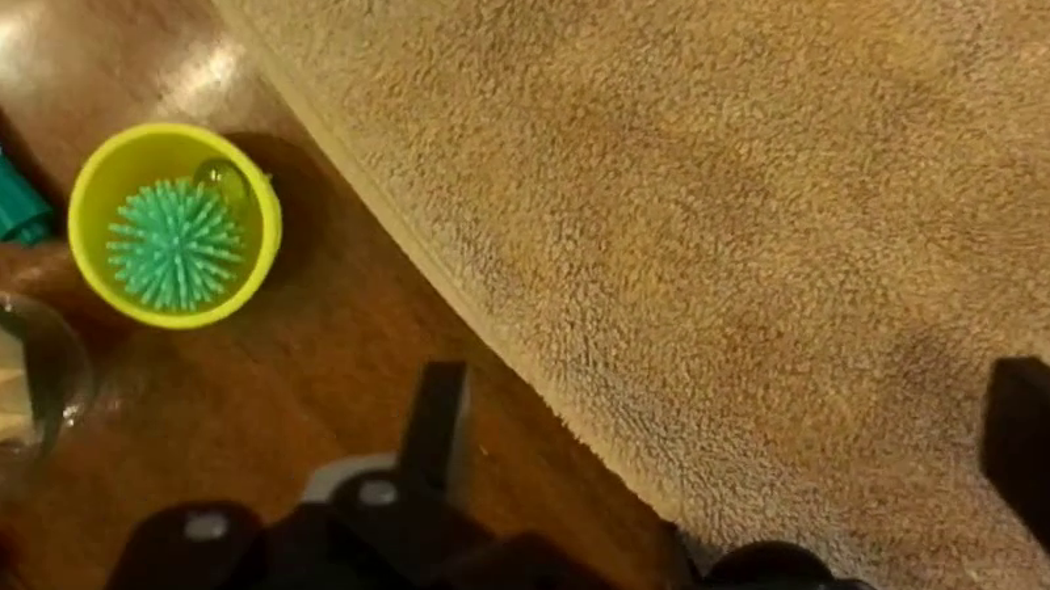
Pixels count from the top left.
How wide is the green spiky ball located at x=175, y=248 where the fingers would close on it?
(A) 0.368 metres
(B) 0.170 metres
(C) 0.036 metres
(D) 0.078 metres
(C)
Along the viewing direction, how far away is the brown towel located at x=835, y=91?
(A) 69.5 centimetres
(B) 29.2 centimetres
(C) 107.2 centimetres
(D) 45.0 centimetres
(B)
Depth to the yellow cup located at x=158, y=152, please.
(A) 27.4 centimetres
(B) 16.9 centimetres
(A)
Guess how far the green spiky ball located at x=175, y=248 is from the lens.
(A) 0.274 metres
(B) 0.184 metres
(A)
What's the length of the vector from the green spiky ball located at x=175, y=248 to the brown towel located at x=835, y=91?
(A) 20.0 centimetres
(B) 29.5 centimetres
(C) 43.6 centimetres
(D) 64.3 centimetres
(A)
